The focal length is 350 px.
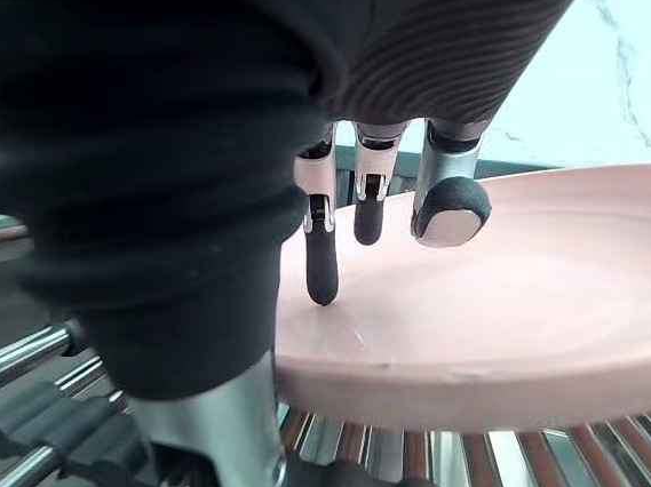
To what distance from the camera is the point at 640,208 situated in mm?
178

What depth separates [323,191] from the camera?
0.126 metres

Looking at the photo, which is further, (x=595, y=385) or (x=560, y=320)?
(x=560, y=320)

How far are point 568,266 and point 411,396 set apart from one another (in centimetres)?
13.3

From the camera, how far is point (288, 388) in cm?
7.9

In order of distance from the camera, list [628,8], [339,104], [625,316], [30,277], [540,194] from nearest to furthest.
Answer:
[30,277], [339,104], [625,316], [540,194], [628,8]

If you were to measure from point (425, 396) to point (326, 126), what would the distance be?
0.058 metres

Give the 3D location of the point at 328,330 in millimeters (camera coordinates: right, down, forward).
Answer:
(2, 38, 149)

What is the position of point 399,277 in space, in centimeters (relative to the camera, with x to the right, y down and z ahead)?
(4.0, 1.8, 18.6)

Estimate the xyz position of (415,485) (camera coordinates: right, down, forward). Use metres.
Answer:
(0.019, 0.050, 0.071)

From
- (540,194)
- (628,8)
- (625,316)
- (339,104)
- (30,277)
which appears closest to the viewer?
(30,277)

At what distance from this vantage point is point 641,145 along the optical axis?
36.3 centimetres

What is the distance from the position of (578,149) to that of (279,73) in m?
0.434

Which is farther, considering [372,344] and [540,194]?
[540,194]

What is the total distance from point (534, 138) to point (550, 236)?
24.3cm

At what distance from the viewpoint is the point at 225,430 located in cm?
6.3

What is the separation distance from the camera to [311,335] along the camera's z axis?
14.5cm

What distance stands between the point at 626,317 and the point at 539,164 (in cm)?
31.6

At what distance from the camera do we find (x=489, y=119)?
0.287 ft

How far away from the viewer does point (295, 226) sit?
62 millimetres

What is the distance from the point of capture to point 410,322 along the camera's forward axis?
0.150m

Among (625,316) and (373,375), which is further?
(625,316)

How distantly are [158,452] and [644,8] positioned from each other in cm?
51.9
